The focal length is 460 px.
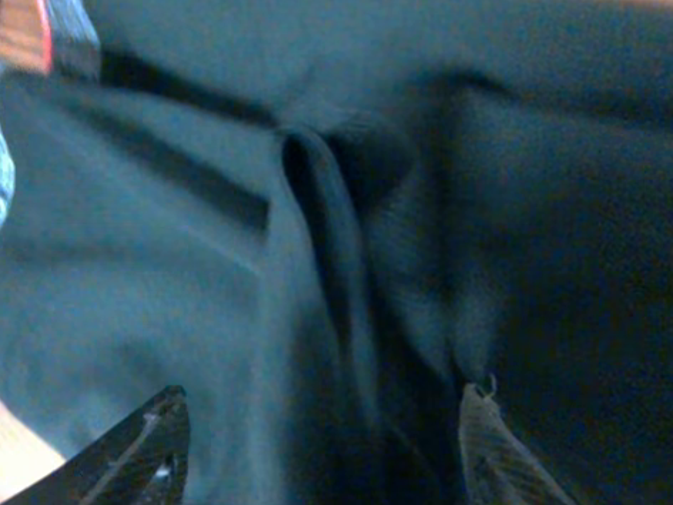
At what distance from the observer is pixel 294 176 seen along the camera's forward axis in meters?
0.146

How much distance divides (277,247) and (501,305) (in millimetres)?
66

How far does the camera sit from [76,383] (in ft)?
0.595

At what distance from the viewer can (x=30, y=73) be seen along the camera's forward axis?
0.597 ft

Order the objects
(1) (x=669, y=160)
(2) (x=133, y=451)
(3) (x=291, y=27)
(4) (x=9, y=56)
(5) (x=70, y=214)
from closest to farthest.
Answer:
(2) (x=133, y=451)
(1) (x=669, y=160)
(3) (x=291, y=27)
(5) (x=70, y=214)
(4) (x=9, y=56)

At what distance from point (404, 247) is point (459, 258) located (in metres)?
0.016

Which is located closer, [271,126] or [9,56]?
[271,126]

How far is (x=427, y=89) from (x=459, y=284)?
6.0cm

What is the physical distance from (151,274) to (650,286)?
0.161m

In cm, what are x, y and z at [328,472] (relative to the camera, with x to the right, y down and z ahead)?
(-0.2, 6.3, 13.1)

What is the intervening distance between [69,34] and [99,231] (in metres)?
0.098

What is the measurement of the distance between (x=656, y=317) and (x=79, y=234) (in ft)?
0.660

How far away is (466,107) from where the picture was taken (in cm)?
13.3

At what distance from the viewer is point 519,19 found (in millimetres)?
128

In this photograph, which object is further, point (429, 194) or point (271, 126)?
point (271, 126)

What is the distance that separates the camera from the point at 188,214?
0.165 m

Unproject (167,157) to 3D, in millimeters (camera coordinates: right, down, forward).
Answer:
(-63, -35, 171)

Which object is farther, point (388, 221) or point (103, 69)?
point (103, 69)

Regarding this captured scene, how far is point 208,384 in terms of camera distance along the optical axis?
16.8 centimetres

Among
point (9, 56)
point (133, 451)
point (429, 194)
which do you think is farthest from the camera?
point (9, 56)

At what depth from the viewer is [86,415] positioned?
177 millimetres

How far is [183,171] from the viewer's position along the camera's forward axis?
0.552 feet

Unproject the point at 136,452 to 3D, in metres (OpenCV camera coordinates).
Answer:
(-0.030, 0.030, 0.067)
